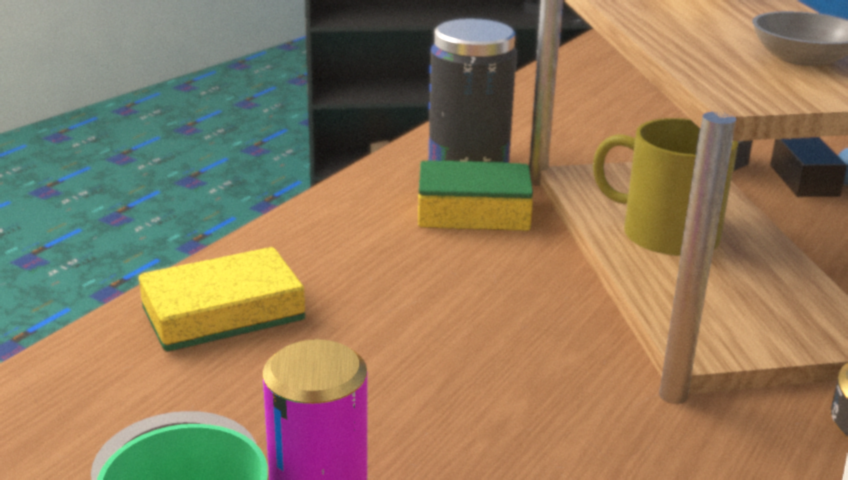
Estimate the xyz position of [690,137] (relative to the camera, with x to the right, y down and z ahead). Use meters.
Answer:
(0.233, -0.090, 0.926)

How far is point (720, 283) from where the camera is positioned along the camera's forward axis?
0.85m

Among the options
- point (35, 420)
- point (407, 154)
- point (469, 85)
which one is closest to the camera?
point (35, 420)

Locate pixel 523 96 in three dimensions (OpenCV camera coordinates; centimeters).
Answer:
(11.9, -17.2, 126.9)

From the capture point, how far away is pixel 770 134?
2.164ft

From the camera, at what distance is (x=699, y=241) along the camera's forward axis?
0.68m

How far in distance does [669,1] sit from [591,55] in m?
0.54

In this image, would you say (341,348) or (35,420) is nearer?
(341,348)

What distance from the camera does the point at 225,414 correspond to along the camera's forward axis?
71.6 centimetres

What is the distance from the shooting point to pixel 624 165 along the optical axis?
105.7 centimetres

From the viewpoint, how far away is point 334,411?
52.3 centimetres

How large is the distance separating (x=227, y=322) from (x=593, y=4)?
389mm

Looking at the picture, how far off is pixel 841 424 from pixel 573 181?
0.39 metres

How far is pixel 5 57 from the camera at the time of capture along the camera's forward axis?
275.5 cm

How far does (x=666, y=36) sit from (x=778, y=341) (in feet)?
0.79

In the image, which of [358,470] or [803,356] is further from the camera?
[803,356]

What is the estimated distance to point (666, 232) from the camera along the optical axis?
886 mm
